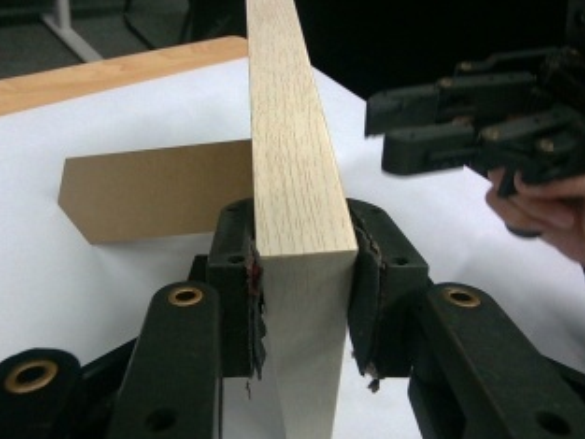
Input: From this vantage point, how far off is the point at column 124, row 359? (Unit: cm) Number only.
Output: 6.4
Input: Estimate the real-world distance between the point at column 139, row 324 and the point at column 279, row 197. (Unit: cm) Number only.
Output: 19.7
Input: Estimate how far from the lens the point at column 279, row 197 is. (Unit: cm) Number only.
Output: 9.4
